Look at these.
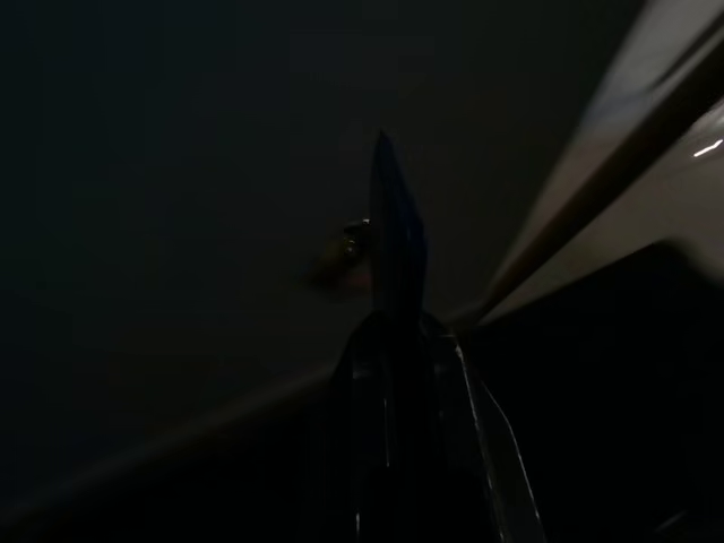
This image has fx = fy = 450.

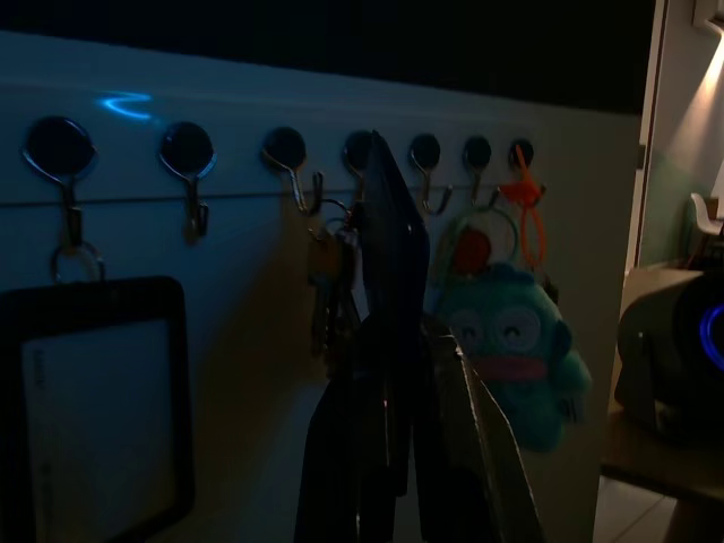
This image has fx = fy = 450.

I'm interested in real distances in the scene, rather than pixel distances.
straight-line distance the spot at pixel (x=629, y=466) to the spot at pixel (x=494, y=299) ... 346mm
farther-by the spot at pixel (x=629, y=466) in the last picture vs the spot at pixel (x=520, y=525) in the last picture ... 405mm
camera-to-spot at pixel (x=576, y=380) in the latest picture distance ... 249mm
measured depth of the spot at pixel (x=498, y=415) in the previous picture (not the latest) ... 73mm
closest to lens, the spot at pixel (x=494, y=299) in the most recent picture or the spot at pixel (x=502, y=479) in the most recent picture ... the spot at pixel (x=502, y=479) in the most recent picture
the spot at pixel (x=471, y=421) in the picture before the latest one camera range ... 71mm
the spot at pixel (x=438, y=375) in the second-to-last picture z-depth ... 77mm
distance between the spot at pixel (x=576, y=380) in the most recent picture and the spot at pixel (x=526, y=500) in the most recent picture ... 210mm
